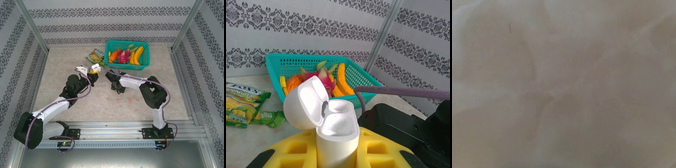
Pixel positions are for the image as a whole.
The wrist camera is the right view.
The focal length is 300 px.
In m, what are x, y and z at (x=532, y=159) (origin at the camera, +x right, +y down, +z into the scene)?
(-0.010, 0.023, 0.094)

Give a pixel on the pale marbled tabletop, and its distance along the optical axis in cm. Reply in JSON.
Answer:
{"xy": [567, 30], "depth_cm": 8.7}

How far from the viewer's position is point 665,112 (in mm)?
89

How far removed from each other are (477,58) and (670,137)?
6.2 cm

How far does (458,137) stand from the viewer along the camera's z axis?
94 mm

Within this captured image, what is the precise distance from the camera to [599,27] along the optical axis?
0.283 ft

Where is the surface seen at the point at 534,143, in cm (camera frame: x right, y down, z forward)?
(-0.9, 1.8, 9.3)

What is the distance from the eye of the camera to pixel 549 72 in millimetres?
89

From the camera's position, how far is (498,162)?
9.5 centimetres

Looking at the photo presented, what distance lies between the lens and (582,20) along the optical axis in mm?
86

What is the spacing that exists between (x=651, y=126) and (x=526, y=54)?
43 millimetres

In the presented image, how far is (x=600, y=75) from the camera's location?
8.8cm

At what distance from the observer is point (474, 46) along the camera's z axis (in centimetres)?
8.9

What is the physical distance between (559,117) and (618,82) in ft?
0.068
